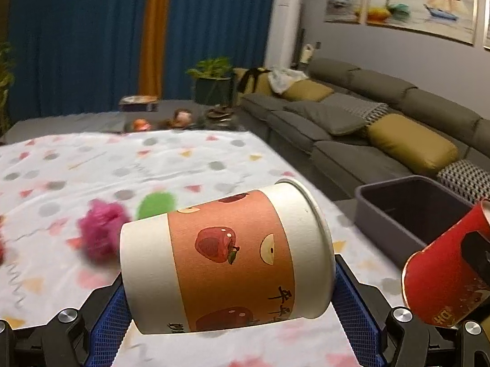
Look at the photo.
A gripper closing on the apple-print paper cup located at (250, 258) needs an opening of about 5.2 cm.
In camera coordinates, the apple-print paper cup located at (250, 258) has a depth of 9.4 cm.
